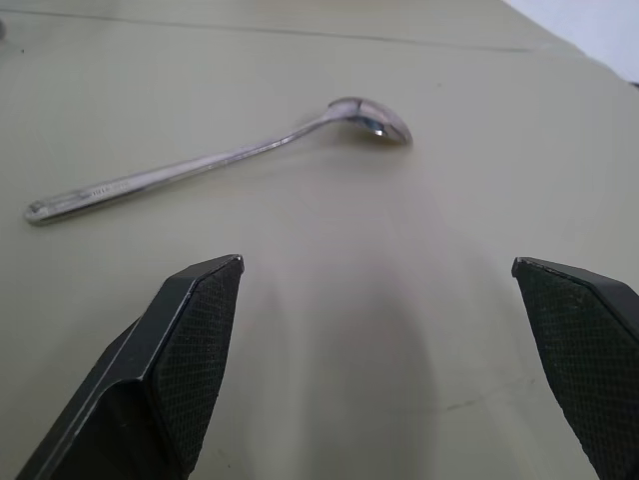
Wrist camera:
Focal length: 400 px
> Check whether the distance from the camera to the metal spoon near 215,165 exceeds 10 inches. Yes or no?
No
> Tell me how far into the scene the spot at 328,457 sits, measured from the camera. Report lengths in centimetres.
About 9 centimetres
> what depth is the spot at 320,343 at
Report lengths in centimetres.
About 11 centimetres
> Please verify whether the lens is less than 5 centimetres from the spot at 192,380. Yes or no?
No
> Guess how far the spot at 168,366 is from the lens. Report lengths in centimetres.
About 6 centimetres
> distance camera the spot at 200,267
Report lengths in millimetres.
About 86 millimetres
